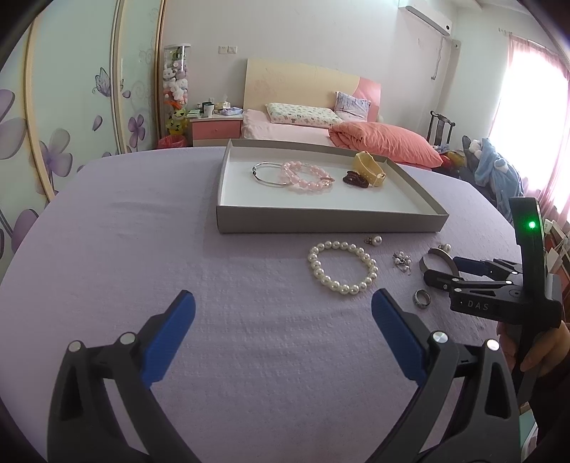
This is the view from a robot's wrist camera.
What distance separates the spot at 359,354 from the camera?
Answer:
5.7 in
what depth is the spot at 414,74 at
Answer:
72.4 in
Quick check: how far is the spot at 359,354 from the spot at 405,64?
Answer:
119.2 in
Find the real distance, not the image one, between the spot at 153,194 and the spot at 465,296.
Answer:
14.8 in
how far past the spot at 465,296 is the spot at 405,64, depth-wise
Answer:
63.5 in
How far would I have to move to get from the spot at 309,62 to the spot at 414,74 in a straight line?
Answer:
56.5 in
